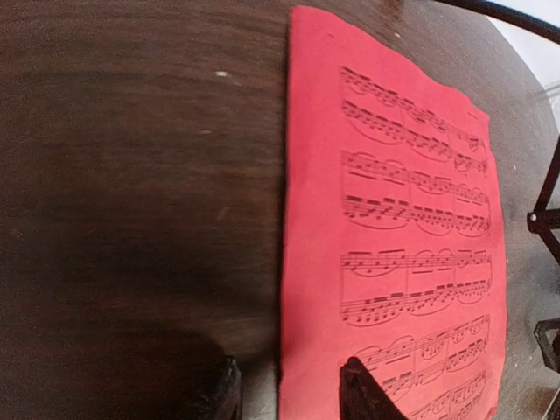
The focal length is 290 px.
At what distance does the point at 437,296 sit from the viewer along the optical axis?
15.2 centimetres

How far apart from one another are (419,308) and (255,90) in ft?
0.44

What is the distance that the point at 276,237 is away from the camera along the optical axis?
0.11 m

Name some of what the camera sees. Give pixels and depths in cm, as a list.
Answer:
- red sheet (394, 227): 14.0 cm

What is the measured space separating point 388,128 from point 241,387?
14.2cm

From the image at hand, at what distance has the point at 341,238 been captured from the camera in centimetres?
12.4

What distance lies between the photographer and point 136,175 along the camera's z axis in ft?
0.29

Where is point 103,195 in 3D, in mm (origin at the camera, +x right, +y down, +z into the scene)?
(-60, -8, 83)

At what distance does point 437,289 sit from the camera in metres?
0.15

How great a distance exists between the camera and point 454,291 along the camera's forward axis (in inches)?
6.37

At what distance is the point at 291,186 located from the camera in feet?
0.38

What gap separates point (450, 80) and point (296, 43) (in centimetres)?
15.3

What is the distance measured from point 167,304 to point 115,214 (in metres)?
0.03

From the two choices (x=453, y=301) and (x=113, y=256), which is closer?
(x=113, y=256)

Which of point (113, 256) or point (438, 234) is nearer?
point (113, 256)

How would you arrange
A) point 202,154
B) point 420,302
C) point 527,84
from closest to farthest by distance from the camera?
point 202,154
point 420,302
point 527,84

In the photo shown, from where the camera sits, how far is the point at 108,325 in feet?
0.26

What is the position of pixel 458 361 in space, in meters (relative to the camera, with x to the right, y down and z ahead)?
(0.115, 0.096, 0.160)
